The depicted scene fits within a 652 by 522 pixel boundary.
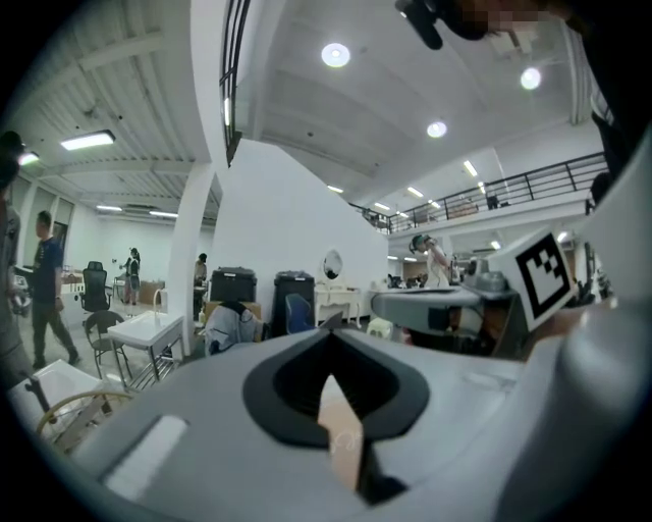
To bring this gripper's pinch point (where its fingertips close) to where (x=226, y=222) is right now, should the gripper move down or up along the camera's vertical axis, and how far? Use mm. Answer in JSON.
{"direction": "up", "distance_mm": 597}

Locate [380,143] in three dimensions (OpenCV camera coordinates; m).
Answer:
(2.103, -4.422, 5.061)

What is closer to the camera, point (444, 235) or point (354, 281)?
point (354, 281)

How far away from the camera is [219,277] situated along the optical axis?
1.600m

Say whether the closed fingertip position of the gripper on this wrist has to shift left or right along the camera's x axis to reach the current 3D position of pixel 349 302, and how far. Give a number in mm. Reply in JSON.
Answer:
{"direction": "right", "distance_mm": 440}

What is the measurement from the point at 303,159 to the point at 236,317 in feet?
22.407

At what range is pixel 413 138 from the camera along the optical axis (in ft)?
14.695

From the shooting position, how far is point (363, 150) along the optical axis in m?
5.579

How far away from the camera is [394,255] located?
7.768 m

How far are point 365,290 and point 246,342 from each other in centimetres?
287.8

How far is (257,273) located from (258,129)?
4.756 meters

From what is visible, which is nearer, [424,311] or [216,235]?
[424,311]

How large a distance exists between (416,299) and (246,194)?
296.7 cm

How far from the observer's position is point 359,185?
7.730m

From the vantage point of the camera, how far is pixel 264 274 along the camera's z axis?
247.0cm

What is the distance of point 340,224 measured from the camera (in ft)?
11.011

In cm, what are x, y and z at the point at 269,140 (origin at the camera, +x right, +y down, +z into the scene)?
(-224.8, -452.3, 496.6)

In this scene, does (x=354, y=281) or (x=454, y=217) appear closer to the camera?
(x=354, y=281)

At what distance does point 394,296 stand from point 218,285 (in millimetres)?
2017

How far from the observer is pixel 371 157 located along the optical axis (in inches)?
233.04

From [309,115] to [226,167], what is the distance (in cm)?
393.7

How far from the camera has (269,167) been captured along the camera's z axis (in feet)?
8.696

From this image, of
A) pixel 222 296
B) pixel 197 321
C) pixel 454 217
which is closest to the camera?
pixel 222 296

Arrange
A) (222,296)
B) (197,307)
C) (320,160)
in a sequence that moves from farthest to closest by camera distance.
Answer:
(320,160) → (197,307) → (222,296)

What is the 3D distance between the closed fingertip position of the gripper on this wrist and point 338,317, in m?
1.114

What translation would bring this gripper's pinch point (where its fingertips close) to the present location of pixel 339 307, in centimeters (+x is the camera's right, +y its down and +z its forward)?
(23.5, 93.2, 271.2)

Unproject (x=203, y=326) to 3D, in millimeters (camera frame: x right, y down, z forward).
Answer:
(-1976, 1139, 1930)
